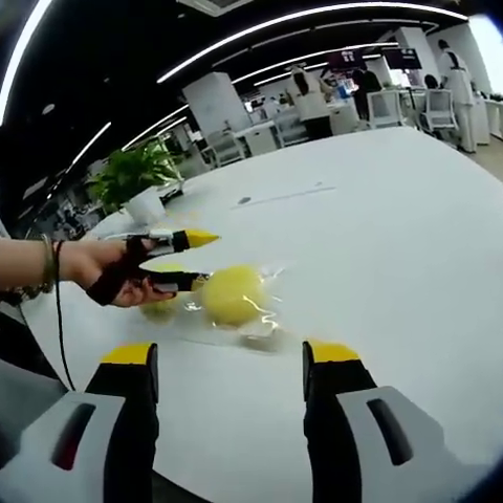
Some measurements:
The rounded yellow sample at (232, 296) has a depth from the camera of ten inches.
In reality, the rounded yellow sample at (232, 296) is three inches wide.
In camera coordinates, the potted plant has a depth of twenty-eight inches.
